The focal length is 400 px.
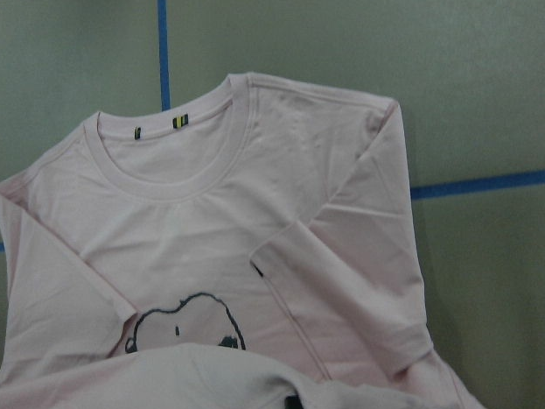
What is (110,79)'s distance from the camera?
17.05 inches

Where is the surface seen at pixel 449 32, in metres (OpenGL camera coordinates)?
(0.142, 0.138, -0.324)

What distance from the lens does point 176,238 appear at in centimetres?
37.7

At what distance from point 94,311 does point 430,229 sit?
1.050 feet

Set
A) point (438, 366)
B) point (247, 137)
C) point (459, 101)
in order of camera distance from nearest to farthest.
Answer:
point (438, 366), point (459, 101), point (247, 137)

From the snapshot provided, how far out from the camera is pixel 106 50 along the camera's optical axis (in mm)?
441

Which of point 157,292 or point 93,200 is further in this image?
point 93,200

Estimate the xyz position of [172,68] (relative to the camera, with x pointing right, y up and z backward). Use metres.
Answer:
(-0.101, 0.137, -0.409)

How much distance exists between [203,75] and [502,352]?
34.3 cm

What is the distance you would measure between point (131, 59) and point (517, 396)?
45.1 cm

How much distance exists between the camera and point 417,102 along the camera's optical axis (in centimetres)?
32.4

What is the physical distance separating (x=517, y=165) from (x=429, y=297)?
0.380 ft

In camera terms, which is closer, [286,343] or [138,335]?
[286,343]

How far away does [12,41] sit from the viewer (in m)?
0.494

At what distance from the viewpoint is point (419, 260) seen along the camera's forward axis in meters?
0.307

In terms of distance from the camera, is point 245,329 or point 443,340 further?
point 245,329

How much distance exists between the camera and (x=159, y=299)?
1.224 ft

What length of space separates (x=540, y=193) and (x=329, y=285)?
16.6 cm

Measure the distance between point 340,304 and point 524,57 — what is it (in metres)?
0.234

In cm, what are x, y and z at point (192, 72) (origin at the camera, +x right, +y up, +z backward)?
(-8.0, 13.1, -40.0)

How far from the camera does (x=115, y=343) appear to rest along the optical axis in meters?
0.383

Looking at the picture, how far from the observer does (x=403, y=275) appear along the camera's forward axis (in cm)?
30.8

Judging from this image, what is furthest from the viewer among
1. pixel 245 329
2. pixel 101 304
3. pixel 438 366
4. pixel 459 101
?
pixel 101 304
